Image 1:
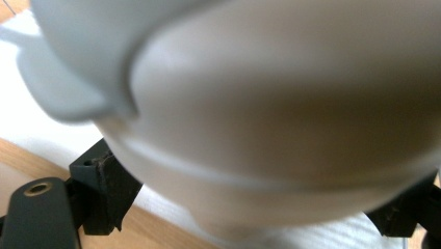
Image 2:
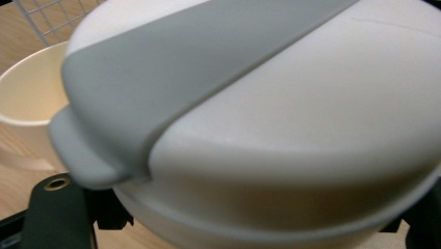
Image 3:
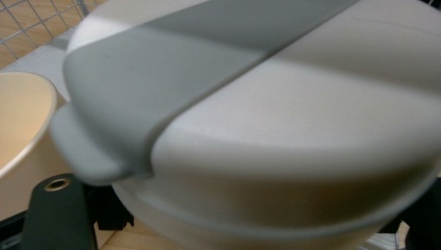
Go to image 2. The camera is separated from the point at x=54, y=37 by 0.348 m.
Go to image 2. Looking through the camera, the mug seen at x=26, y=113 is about 0.134 m away.
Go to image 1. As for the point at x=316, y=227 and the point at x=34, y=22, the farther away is the point at x=34, y=22.
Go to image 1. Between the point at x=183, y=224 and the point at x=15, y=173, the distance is 0.144 m.
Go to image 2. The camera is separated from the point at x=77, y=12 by 0.401 m.
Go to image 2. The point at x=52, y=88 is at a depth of 0.151 m.
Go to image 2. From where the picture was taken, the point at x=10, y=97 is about 0.126 m away.
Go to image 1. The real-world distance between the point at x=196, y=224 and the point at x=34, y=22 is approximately 0.282 m.
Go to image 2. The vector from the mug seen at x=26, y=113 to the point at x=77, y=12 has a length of 0.360 m.
